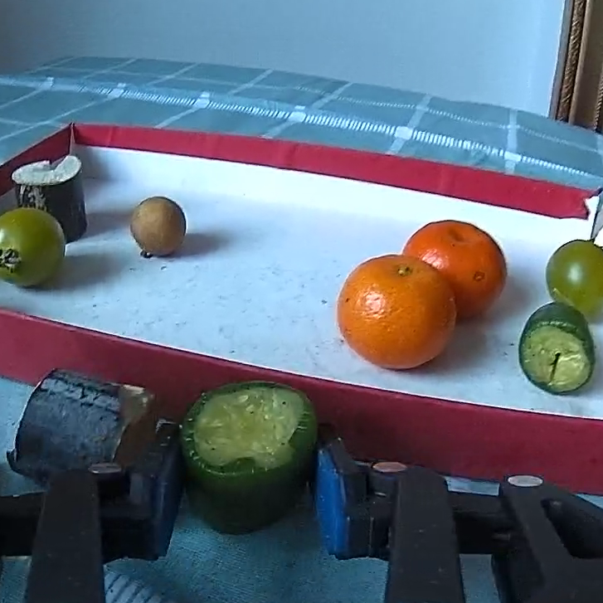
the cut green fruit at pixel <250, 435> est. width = 0.027m
